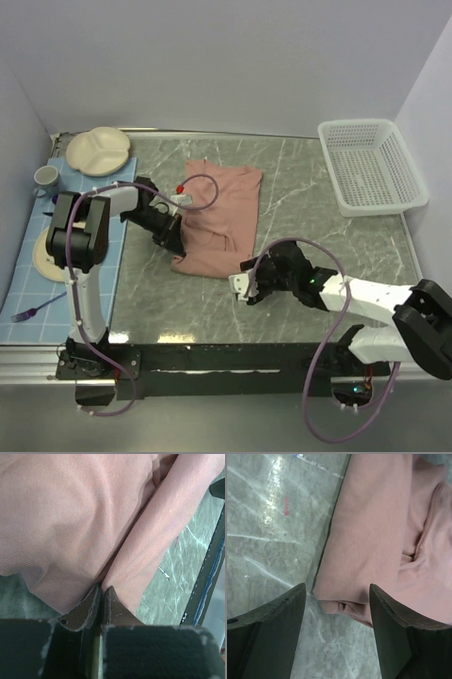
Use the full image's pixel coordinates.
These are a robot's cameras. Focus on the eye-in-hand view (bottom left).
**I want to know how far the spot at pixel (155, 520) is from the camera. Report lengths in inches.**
About 5.7 inches

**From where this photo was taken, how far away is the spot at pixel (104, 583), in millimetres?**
About 138 millimetres

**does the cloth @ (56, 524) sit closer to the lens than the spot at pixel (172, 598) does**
Yes

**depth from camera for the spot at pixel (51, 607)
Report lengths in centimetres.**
About 13.2 centimetres

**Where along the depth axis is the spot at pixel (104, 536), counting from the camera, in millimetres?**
About 141 millimetres

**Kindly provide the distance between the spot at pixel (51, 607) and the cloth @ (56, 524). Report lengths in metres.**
About 0.060 metres

